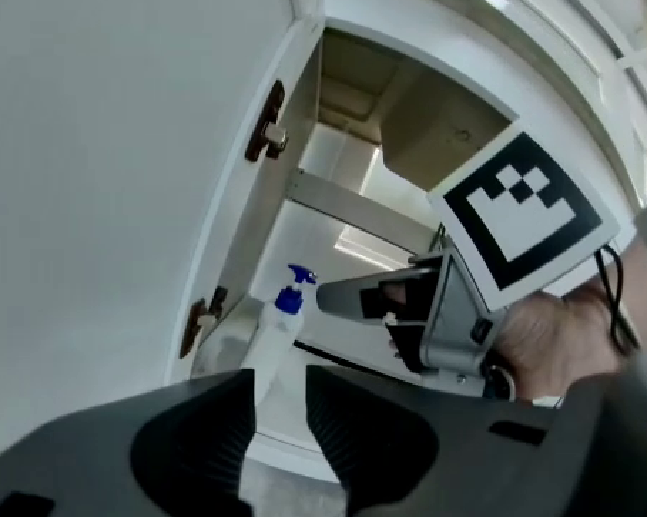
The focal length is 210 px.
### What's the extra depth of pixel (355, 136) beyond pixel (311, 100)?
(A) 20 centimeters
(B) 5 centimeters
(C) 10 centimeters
A

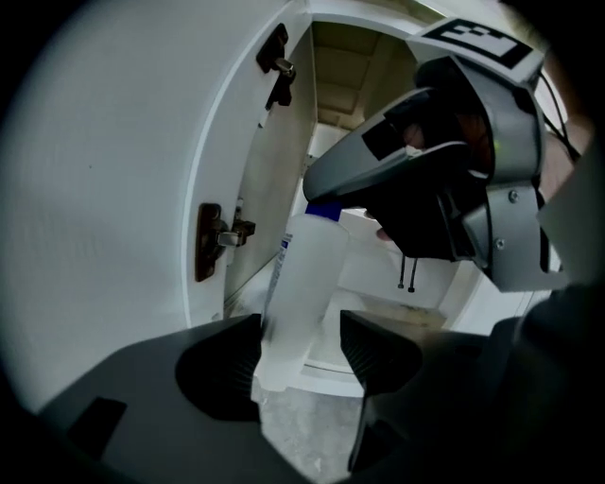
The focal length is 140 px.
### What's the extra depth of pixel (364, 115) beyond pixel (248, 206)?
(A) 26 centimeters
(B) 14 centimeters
B

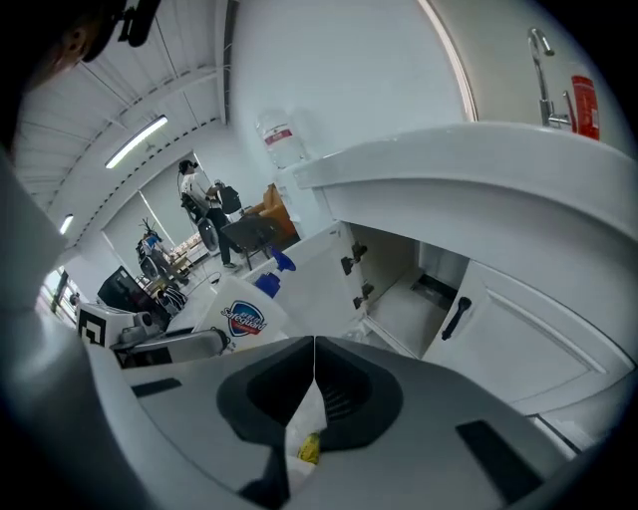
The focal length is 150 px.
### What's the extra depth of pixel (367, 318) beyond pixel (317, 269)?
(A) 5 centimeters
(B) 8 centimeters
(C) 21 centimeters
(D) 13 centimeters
C

